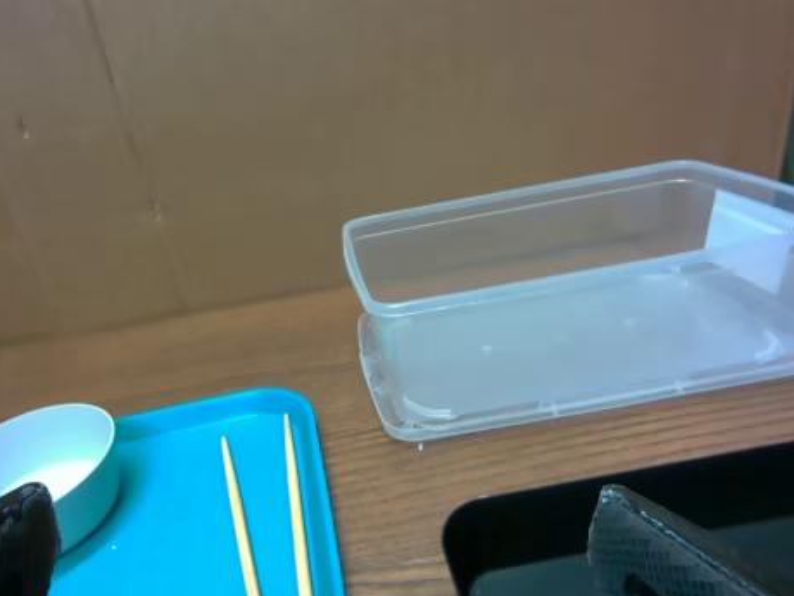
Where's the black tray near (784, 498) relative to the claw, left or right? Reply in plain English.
Confirmed: right.
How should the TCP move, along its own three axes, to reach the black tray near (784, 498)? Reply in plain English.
Move the gripper 22.9 cm right, 12.9 cm down and 14.1 cm forward.
